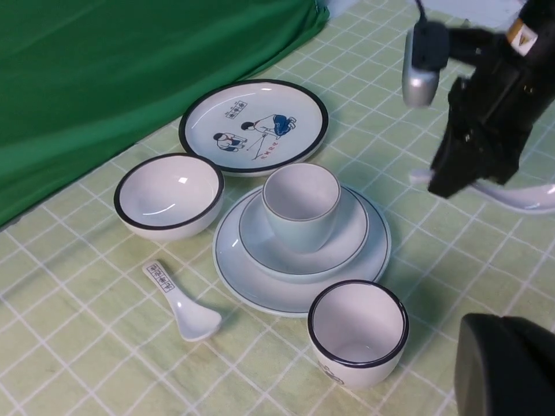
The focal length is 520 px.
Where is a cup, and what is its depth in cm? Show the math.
Location: (358, 316)
Opposite edges: (343, 280), (377, 383)
Span in the image = sqrt((377 - 343)^2 + (383 - 280)^2) = 108 px
Real span: about 8.3 cm
Depth = focal length * real span / span in the image = 520 * 8.3 / 108 = 40.0 cm
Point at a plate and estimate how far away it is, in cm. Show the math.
Location: (255, 125)
Opposite edges: (178, 127), (327, 127)
Span in the image = 327 - 178 = 149 px
Real span: about 18.9 cm
Depth = focal length * real span / span in the image = 520 * 18.9 / 149 = 66.0 cm
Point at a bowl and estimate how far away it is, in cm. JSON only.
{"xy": [168, 200], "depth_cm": 57.5}
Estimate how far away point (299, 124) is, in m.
0.683
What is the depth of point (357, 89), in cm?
74.1
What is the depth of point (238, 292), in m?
0.494
